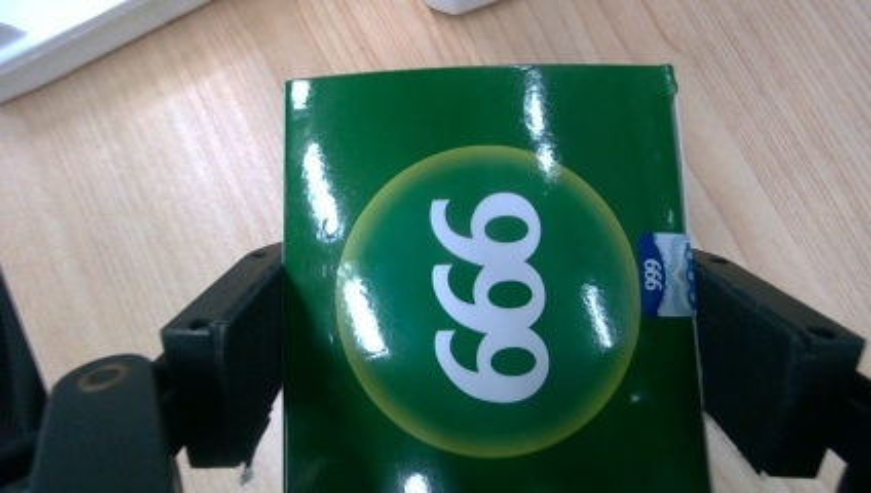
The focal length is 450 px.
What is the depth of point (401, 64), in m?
0.17
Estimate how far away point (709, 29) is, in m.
0.17
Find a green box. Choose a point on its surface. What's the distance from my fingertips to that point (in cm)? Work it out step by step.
Where the fingertips would meet: pixel (470, 272), depth ~ 11.2 cm
Green box: pixel (491, 372), depth ~ 7.9 cm
Ahead = object depth - fingertip depth = 7.9 - 11.2 = -3.3 cm
Right of the fingertips ~ 0.1 cm
Down from the fingertips ~ 1.6 cm
Total distance = sqrt(ahead**2 + right**2 + down**2) = sqrt((-3.3)**2 + 0.1**2 + 1.6**2) = 3.7 cm
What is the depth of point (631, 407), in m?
0.08
